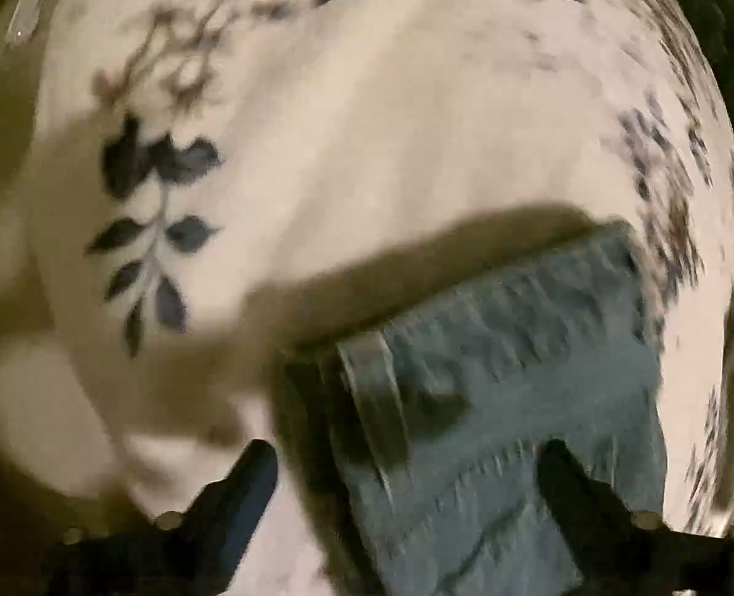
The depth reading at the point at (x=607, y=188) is 17.9 cm.
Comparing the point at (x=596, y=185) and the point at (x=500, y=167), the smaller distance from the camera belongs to the point at (x=500, y=167).
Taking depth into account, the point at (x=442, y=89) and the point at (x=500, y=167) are 4.3 cm apart.
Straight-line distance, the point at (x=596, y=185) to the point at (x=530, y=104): 6.2 cm.
